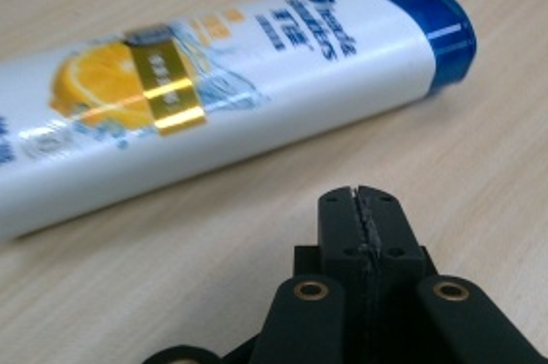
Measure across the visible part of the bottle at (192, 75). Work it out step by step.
Real size ~ 4.9 cm
Edges: (174, 20), (222, 163)
Apparent size = sqrt((222 - 174)**2 + (163 - 20)**2) = 151 px
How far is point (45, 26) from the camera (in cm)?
17.4
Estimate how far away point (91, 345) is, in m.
0.120
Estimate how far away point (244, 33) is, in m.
0.131
